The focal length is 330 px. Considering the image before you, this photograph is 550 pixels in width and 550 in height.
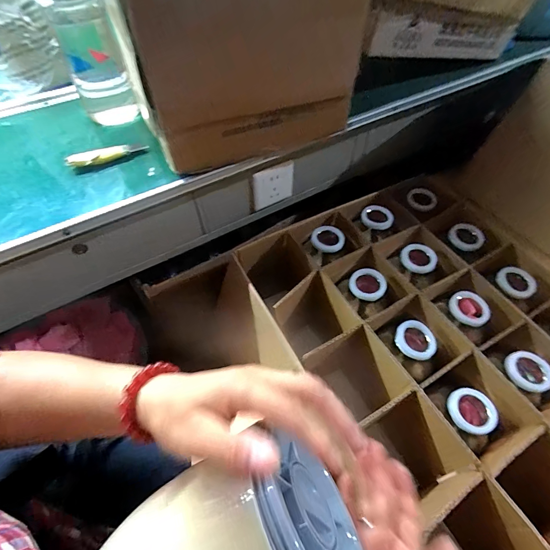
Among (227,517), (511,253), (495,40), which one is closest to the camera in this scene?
(227,517)

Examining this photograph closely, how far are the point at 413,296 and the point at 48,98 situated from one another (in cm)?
71.7

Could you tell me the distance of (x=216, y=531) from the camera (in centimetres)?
22.9

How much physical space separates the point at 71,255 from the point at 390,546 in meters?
0.52

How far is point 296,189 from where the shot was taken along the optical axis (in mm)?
652

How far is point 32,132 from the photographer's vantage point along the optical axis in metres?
0.56

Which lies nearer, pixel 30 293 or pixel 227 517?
pixel 227 517

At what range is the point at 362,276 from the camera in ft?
1.80

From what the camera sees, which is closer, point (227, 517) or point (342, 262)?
point (227, 517)

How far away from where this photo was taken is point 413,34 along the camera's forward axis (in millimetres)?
548

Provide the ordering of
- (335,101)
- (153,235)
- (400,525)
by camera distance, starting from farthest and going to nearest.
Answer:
1. (153,235)
2. (335,101)
3. (400,525)

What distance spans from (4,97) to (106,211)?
1.243 ft

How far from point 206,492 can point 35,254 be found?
40.1cm

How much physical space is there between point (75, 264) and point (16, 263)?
7.1cm

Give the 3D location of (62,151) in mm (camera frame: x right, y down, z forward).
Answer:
(-329, -192, 515)

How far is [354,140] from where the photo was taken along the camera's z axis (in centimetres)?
63.9

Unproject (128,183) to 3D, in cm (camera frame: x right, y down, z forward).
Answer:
(-21.0, -13.1, 47.7)

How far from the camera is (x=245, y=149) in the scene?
480 millimetres

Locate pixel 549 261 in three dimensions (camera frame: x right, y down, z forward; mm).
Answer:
(469, -23, 568)

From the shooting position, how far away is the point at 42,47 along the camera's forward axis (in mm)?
569

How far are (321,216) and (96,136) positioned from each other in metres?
0.40

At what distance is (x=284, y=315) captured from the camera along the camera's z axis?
0.52m

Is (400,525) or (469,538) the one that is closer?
(400,525)
